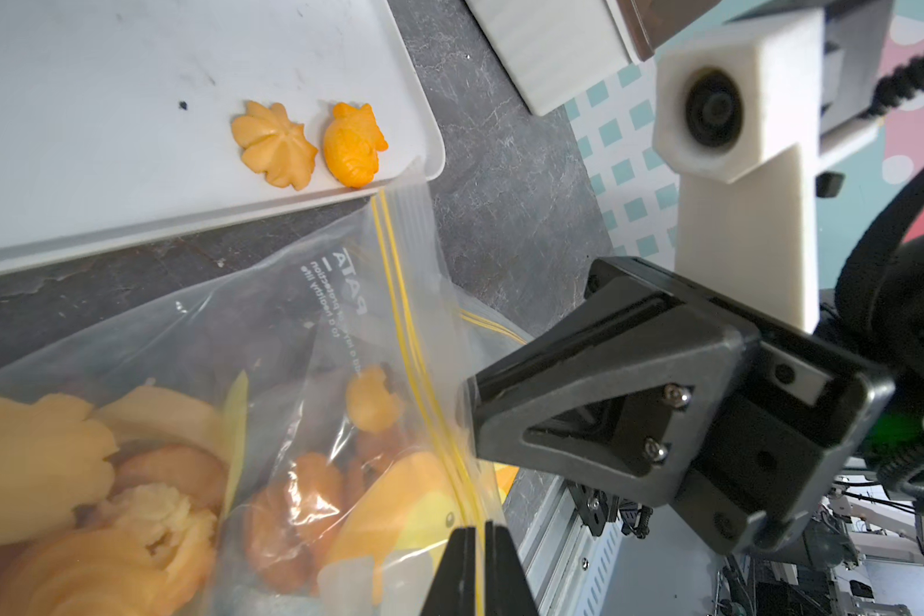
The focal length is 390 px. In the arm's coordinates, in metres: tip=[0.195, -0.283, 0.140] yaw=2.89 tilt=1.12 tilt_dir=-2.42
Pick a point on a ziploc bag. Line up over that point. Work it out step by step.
Ziploc bag: pixel (196, 492)
Where the gripper would land: (293, 526)
Gap right in the image ≈ -0.034 m
Gap up in the image ≈ 0.012 m
Image right, in the arm's axes = (cos(yaw), sin(yaw)) = (cos(2.89), sin(2.89)) = (-0.969, 0.249)
Image up, in the arm's axes = (-sin(yaw), cos(yaw)) = (-0.249, -0.969)
Move = gap right × image right + gap up × image up = -0.034 × (-0.969, 0.249) + 0.012 × (-0.249, -0.969) = (0.030, -0.020) m
Target = tip + move = (0.195, -0.283) + (0.030, -0.020) = (0.225, -0.303) m
Length of the move = √(0.030² + (-0.020)²) = 0.036 m
Lined up already (within 0.02 m)? 0.036 ≥ 0.02, so no
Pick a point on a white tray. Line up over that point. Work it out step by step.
White tray: pixel (66, 158)
Where the gripper would land: (293, 526)
Gap right in the image ≈ -0.096 m
Gap up in the image ≈ 0.121 m
Image right, in the arm's axes = (cos(yaw), sin(yaw)) = (cos(2.89), sin(2.89)) = (-0.969, 0.249)
Image up, in the arm's axes = (-sin(yaw), cos(yaw)) = (-0.249, -0.969)
Move = gap right × image right + gap up × image up = -0.096 × (-0.969, 0.249) + 0.121 × (-0.249, -0.969) = (0.063, -0.141) m
Target = tip + move = (0.195, -0.283) + (0.063, -0.141) = (0.258, -0.424) m
Length of the move = √(0.063² + (-0.141)²) = 0.154 m
Lined up already (within 0.02 m)? 0.154 ≥ 0.02, so no
